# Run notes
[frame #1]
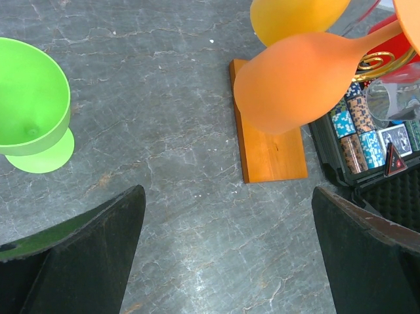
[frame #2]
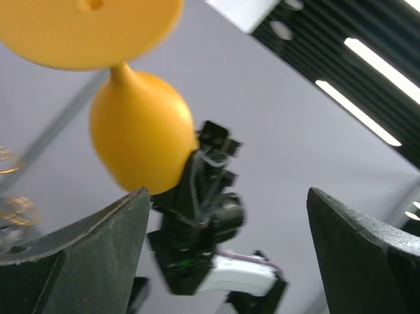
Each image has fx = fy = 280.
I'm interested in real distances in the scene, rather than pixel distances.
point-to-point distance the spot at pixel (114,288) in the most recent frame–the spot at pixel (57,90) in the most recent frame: 0.956 m
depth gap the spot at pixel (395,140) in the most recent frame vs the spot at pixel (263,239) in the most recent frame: 1.974 m
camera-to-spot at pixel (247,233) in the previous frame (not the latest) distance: 0.444 m
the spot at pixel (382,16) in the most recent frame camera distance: 2.027 m
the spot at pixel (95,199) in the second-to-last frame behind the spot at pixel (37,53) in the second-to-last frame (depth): 0.143 m
